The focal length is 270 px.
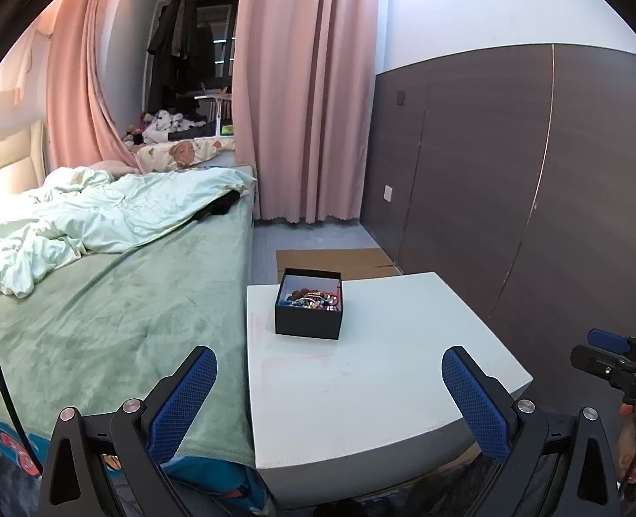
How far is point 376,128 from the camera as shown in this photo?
5.548 feet

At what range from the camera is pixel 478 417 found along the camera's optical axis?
0.225ft

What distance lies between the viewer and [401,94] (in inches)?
52.00

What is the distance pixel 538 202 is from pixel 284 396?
0.822 meters

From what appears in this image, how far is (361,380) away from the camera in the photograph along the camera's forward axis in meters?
0.347

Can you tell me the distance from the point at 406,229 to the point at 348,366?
1174 mm

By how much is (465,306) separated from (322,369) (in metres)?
0.340

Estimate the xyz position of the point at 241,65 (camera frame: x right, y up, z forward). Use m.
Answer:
(-0.499, 1.243, 1.354)

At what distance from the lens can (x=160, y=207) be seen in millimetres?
805

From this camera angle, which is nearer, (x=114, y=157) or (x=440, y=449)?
(x=440, y=449)

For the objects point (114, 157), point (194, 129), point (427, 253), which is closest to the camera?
point (427, 253)

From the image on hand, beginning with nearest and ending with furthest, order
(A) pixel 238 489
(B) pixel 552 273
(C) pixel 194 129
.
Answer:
(A) pixel 238 489 → (B) pixel 552 273 → (C) pixel 194 129

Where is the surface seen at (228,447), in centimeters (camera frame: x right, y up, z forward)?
(-10.7, -21.9, 24.5)

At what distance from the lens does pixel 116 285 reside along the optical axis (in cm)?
48.6

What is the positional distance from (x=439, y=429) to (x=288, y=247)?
1493mm

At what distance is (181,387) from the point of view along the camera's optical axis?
7.9 centimetres

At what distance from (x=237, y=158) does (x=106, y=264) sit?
1345 millimetres

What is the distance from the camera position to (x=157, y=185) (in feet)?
3.449

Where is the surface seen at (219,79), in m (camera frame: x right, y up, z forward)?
(-0.962, 1.737, 2.067)

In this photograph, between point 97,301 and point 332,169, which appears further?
point 332,169

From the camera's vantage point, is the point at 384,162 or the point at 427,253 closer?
the point at 427,253

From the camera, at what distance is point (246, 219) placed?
0.911 metres

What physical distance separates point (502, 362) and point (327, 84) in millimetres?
1759
